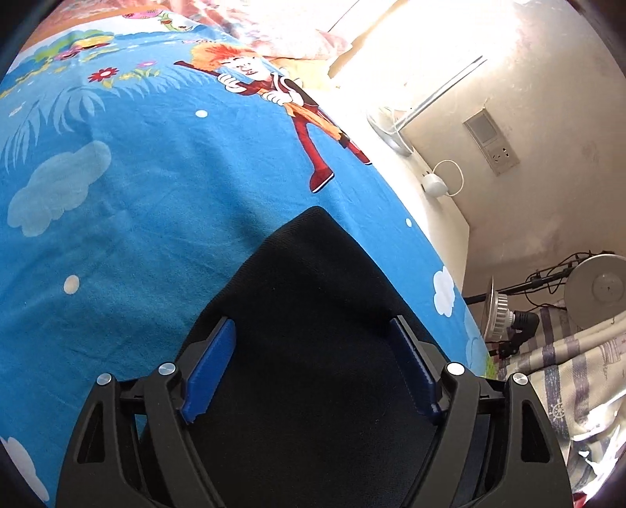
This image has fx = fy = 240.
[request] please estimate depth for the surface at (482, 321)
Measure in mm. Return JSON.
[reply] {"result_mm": 409}
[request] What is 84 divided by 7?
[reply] 84 divided by 7 is 12.
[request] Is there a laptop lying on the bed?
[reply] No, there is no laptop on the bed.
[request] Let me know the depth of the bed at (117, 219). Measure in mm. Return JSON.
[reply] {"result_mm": 114}
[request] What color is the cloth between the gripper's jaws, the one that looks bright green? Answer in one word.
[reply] Black
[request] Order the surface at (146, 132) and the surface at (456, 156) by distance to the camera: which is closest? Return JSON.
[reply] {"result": "surface at (146, 132)"}
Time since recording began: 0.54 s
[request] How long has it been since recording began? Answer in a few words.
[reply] 0.54 s
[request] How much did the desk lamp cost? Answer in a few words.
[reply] Can't tell from the photo
